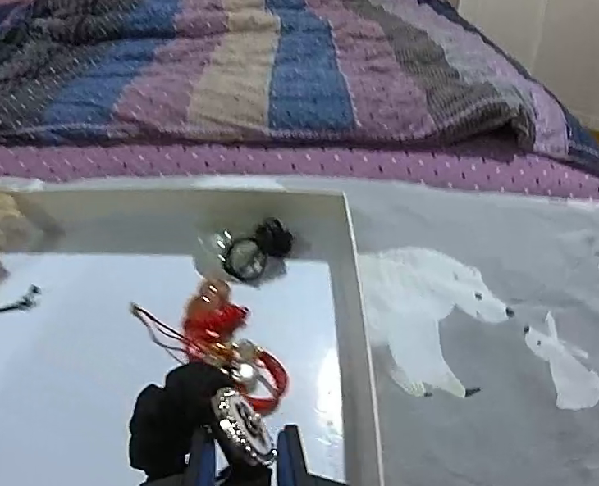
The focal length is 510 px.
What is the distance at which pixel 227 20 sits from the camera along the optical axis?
1422mm

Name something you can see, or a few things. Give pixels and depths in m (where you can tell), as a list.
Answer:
- tray [357,347]
- black scrunchie [172,419]: 0.111 m
- rhinestone charm [242,423]: 0.111 m

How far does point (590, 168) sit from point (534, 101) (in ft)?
0.682

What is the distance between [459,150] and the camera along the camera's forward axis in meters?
0.941

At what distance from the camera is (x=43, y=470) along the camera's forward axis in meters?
0.177

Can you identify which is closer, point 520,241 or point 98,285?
point 98,285

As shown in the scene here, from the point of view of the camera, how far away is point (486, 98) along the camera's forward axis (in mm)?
922

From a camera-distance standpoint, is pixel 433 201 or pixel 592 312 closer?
pixel 592 312

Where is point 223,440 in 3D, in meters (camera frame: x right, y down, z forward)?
(-0.017, 0.045, 0.107)

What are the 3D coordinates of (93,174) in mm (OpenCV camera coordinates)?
(-379, -137, 886)

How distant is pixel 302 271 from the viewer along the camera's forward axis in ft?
0.928

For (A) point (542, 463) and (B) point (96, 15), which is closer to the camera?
(A) point (542, 463)

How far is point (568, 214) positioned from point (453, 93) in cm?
72.9

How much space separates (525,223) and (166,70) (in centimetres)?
100.5

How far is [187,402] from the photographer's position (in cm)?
11.2

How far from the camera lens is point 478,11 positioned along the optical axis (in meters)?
1.944

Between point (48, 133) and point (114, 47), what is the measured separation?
498mm

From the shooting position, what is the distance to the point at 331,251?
0.941 feet
